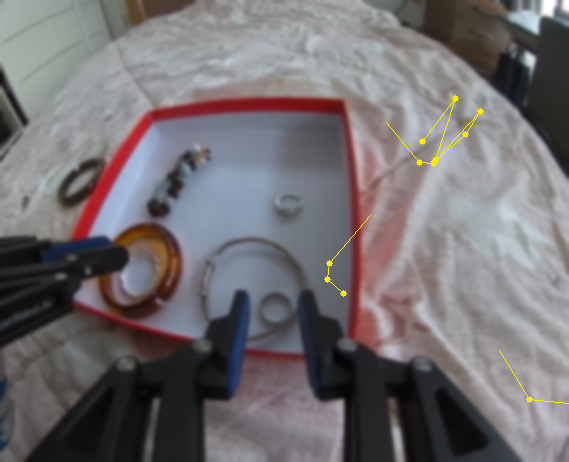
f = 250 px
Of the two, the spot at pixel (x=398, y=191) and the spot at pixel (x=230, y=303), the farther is the spot at pixel (x=398, y=191).
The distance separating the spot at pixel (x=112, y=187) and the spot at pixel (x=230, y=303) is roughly 15.2 cm.
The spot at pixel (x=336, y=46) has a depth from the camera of 42.2 cm.
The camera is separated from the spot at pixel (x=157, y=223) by 18.9 cm.
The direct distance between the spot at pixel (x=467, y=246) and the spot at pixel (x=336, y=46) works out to 48.6 cm.
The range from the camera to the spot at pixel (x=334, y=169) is 20.3 cm.
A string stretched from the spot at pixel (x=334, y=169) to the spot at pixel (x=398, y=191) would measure 5.6 cm.
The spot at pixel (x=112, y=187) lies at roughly 18.7 cm from the camera.
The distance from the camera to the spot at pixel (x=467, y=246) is 14.9 cm.
